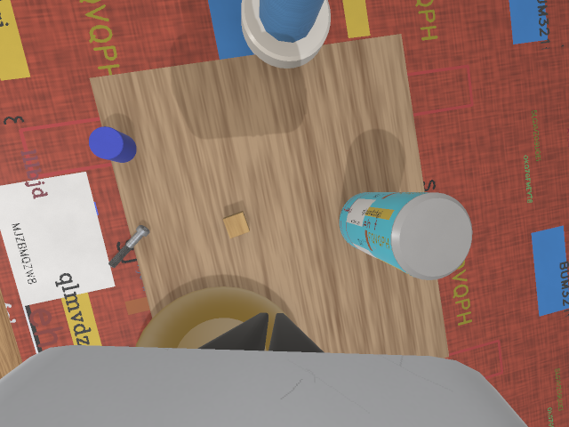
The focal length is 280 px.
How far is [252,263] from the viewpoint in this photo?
0.313 meters

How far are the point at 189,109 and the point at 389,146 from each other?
22.2 cm

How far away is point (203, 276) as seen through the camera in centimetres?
30.6

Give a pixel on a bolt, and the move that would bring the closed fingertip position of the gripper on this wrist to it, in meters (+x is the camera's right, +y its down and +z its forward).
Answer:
(129, 245), offset (-0.150, -0.012, 0.162)

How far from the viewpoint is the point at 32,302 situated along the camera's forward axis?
0.285 m

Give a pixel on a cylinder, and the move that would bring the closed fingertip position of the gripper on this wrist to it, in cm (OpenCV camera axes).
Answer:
(112, 145), offset (-14.8, -10.5, 13.1)

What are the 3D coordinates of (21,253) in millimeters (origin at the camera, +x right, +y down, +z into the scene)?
(-259, 39, 281)

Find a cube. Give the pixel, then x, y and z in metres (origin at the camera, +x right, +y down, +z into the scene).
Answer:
(236, 224), at (-0.049, 0.011, 0.286)

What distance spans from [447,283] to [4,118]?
19.93 inches

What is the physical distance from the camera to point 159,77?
285 mm

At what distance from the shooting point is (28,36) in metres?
0.267

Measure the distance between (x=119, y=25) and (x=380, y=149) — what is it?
0.974 ft

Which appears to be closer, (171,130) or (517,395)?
(171,130)

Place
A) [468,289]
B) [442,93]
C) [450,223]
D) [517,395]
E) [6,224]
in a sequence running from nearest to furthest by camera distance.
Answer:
[450,223], [6,224], [442,93], [468,289], [517,395]

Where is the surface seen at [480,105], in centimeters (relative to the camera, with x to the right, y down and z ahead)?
(23.4, -12.9, 34.0)

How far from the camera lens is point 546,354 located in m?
0.382

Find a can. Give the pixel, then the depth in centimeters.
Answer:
[409, 230], 20.4 centimeters

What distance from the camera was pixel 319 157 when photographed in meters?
0.315

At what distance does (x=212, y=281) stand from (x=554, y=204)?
43.7cm

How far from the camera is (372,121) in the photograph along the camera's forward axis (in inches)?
12.62

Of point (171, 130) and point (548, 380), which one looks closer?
point (171, 130)
